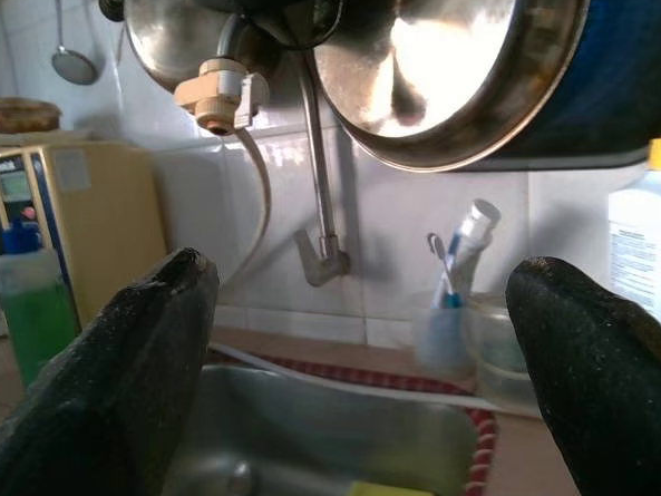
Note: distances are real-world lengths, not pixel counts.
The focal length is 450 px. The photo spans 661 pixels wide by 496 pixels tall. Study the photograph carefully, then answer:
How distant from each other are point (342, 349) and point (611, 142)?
1.210 ft

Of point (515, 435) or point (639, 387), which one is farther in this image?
point (515, 435)

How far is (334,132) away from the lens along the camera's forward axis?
53.5 centimetres

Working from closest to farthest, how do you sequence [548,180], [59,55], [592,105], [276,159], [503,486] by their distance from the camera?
[503,486] < [592,105] < [548,180] < [276,159] < [59,55]

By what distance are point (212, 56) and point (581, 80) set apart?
1.117ft

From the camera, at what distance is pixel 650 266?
1.123 ft

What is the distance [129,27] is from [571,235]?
51.2cm

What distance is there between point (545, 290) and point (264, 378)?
0.51 metres

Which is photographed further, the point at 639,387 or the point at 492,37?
the point at 492,37

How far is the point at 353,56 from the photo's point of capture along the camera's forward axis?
0.44 metres

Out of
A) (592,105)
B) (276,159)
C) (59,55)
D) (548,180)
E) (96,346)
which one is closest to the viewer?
(96,346)

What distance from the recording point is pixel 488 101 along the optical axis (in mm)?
378

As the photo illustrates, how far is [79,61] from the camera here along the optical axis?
695mm

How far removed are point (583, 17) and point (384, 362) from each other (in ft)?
1.26

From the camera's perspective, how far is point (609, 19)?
0.35 meters

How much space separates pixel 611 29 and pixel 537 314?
36.3 cm

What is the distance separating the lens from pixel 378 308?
56.4 cm

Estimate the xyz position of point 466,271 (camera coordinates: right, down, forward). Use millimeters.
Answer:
(132, 23, 434)

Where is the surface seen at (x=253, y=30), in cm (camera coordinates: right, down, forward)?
(-7.1, -20.0, 40.9)

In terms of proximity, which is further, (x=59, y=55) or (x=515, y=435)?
(x=59, y=55)

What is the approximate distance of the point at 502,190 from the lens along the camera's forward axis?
466 millimetres

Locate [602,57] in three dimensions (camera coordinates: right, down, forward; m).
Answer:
(0.216, -0.151, 0.355)

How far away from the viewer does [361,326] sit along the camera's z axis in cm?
58.0
